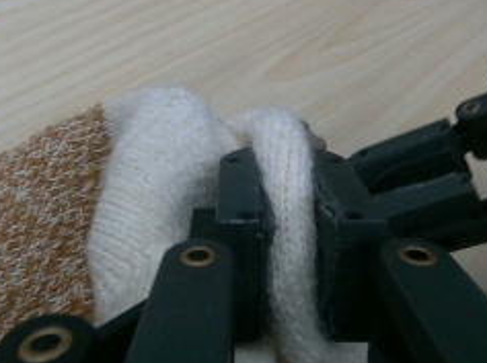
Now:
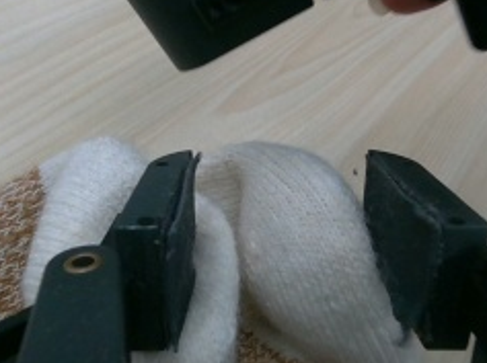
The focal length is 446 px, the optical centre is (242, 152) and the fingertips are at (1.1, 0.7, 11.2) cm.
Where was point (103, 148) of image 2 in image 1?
[177, 104]
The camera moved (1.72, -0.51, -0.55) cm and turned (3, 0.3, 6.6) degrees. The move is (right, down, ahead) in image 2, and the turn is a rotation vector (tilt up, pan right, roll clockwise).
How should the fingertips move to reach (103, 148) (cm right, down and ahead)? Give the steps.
Match in image 1: (177, 104)
Lens distortion: small
Without the rotation = (177, 104) rotated by (-3, -0.3, -6.6) degrees = (171, 135)
Shift in x = 171 - 103 = 68 px
Pixels from centre = 171 - 242 = -71 px
Depth = (focal length * move right - pixels from centre * move ahead) / shift = (446 * 1.72 - (-71) * (-0.55)) / 68 = (767.12 - 39.05) / 68 = 728.07 / 68 = 10.7 cm
Right of the camera = (x - centre x) * depth / focal length = (103 - 242) * 10.7 / 446 = -3.3 cm
Down from the camera = (y - centre y) * depth / focal length = (148 - 152) * 10.7 / 446 = -0.1 cm
From the fingertips = (right, down, depth) - fingertips = (-3.3, -0.1, 10.7) - (1.1, 0.7, 11.2) = (-4.4, -0.8, -0.5) cm
Is that point where the fingertips would close? maybe
